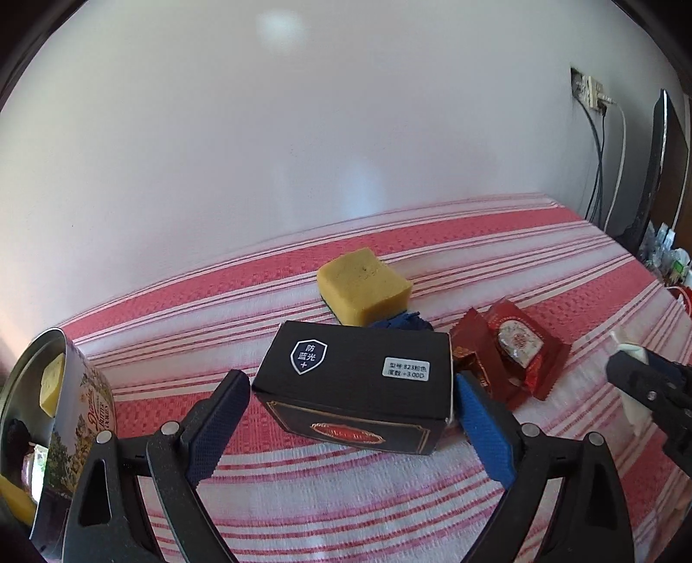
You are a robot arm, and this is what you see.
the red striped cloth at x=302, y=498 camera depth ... 0.115 metres
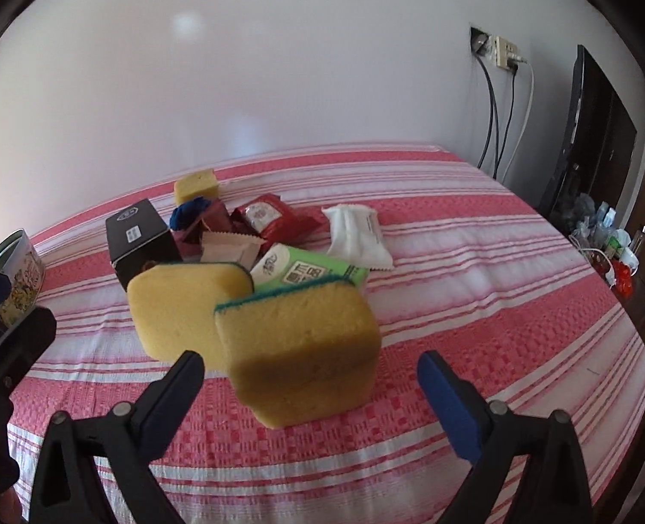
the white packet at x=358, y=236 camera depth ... 0.190 metres
